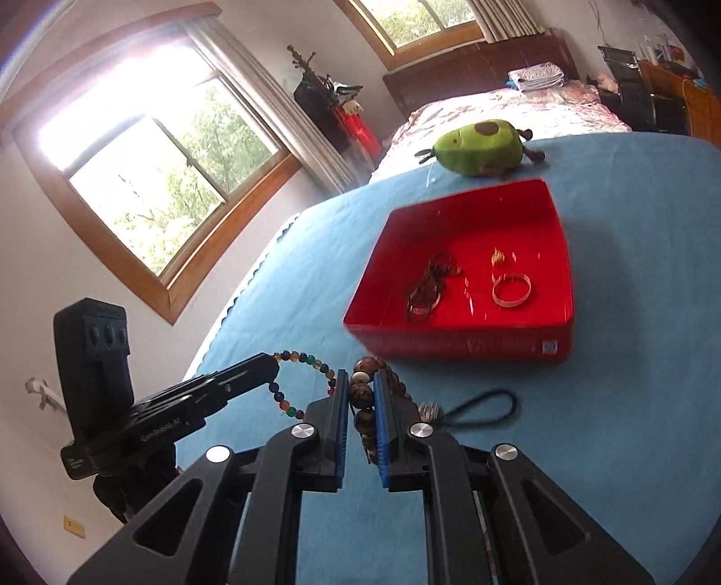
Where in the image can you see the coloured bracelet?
(311,362)

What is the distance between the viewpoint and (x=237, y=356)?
1.818ft

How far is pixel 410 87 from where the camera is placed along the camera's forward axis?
1955 mm

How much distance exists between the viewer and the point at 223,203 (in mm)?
1526

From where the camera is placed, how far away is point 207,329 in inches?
53.13

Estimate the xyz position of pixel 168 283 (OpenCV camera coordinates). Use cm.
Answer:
(-101.7, -12.7, 121.3)

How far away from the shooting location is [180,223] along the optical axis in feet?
4.333

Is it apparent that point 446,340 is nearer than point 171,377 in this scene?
Yes

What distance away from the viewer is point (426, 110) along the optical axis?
1889 millimetres

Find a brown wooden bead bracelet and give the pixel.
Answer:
(363, 396)

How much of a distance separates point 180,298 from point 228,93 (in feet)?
5.093

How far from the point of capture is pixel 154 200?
1169 mm

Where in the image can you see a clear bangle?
(512, 289)

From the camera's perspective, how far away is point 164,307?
116.2cm

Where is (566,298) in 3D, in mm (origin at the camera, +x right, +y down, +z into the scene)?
(222, -10, 238)

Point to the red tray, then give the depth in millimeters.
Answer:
(451, 343), 259 millimeters

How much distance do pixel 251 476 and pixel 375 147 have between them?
8.210 feet

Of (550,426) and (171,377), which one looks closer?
(550,426)

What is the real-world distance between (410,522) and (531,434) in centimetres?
13.7

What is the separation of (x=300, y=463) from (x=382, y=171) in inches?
75.20

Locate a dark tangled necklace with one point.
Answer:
[428, 288]

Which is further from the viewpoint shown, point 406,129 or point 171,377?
point 406,129
